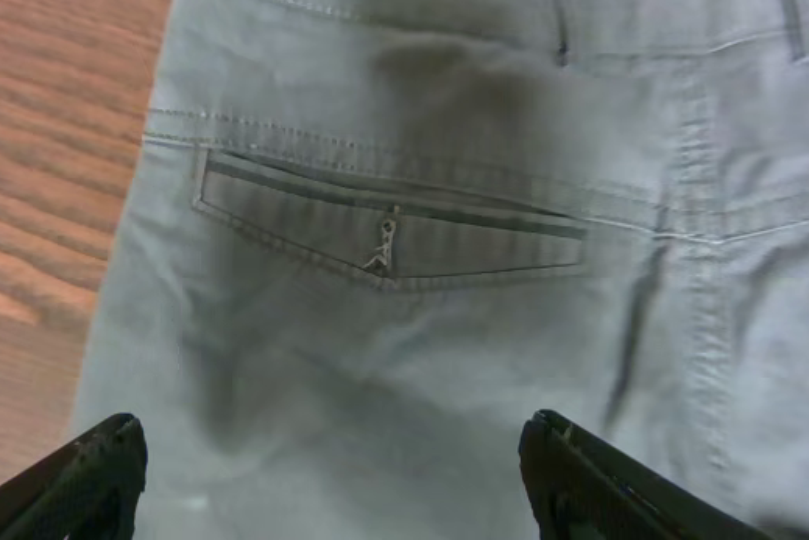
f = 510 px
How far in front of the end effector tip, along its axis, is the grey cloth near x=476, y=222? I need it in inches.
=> Along the tool axis, the grey cloth near x=476, y=222 sits beyond the tool tip by 3.8 in.
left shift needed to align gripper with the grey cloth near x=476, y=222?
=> no
